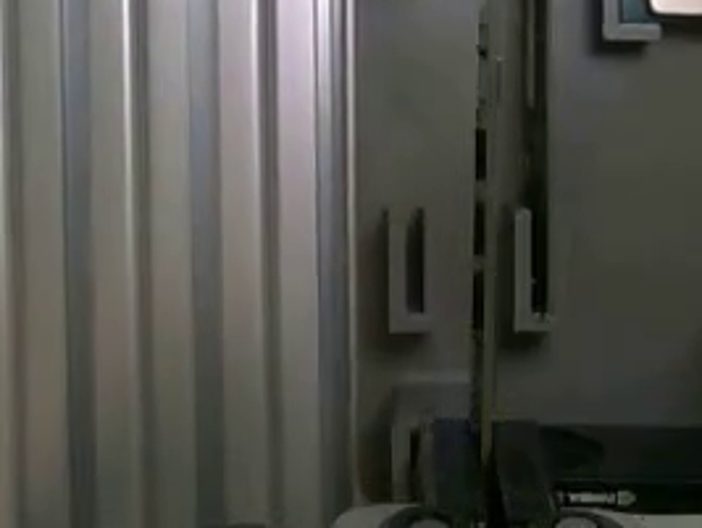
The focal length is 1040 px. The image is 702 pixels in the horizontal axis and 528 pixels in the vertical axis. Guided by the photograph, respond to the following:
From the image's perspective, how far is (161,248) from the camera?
32.6 cm

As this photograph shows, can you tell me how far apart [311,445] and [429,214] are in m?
0.082

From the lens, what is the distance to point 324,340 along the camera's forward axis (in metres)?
0.329

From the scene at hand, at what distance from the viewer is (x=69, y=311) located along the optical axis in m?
0.329

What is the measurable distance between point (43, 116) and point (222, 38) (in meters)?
0.061

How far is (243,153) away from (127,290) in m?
0.056

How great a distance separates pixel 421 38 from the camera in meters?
0.311

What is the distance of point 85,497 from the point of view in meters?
0.335

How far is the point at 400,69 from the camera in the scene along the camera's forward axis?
0.313 meters

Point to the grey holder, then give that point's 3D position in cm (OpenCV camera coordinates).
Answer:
[655, 282], at (9.4, 0.6, 31.8)

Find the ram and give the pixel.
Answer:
[485, 179]

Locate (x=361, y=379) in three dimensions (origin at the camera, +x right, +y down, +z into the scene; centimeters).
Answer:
(0.3, 3.5, 32.5)

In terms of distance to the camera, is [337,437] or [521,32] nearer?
[521,32]

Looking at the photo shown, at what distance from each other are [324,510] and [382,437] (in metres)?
0.031

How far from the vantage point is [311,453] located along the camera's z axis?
0.333 meters

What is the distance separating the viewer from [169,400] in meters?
0.331

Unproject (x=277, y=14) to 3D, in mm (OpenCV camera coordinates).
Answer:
(-23, -78, 319)

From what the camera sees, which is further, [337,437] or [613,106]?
[337,437]
